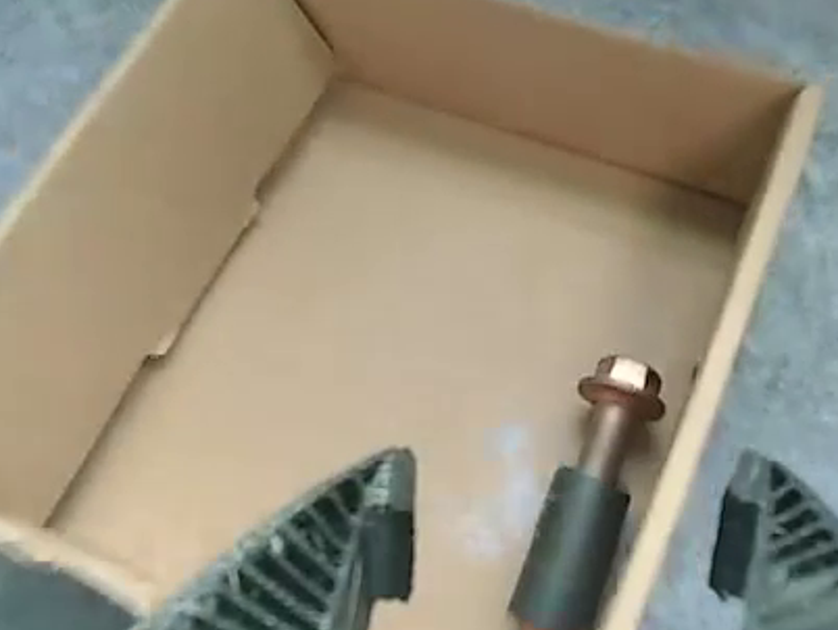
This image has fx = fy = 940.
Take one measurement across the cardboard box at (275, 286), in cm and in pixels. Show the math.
Physical size ≈ 15.2 cm
Edge pixels: (23, 192), (704, 447)
Apparent size = √((704 - 23)² + (447 - 192)²) = 727 px
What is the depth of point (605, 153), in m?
0.253
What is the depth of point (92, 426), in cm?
22.8
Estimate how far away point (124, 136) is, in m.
0.219
